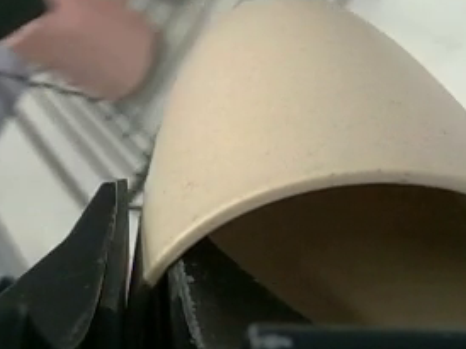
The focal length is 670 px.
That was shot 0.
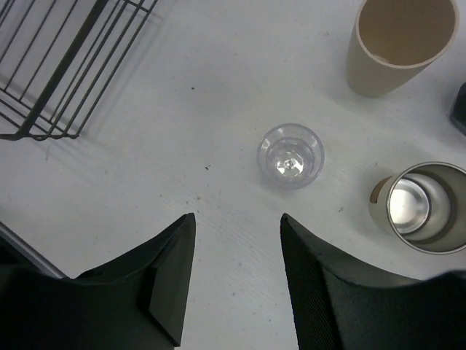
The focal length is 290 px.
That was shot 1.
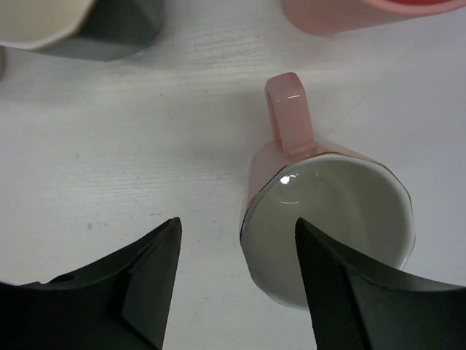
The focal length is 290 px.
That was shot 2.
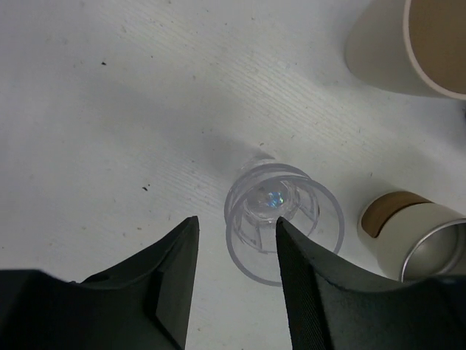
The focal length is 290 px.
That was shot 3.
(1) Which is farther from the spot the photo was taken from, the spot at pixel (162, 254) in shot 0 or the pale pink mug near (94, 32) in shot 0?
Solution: Farther: the pale pink mug near (94, 32) in shot 0
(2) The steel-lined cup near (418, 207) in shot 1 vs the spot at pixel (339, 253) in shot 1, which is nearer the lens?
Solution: The spot at pixel (339, 253) in shot 1 sits closer.
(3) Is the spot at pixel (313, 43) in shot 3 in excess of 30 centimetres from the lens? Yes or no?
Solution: No
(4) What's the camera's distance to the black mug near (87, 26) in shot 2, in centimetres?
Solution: Roughly 11.3 centimetres from the viewpoint.
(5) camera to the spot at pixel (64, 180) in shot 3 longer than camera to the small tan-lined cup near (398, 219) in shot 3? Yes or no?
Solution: Yes
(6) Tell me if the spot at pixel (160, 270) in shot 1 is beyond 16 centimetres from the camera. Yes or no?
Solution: No
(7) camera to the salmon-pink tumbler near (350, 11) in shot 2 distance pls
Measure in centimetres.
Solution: The depth is 11.6 centimetres.
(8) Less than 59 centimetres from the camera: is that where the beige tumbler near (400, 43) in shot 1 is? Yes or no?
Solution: Yes
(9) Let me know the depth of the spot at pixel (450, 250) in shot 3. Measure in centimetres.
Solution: About 23.2 centimetres from the camera.
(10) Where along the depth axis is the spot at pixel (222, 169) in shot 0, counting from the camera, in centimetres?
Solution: The spot at pixel (222, 169) in shot 0 sits about 10.2 centimetres away.
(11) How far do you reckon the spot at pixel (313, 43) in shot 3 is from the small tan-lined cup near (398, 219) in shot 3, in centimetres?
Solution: Around 14.9 centimetres, point to point.
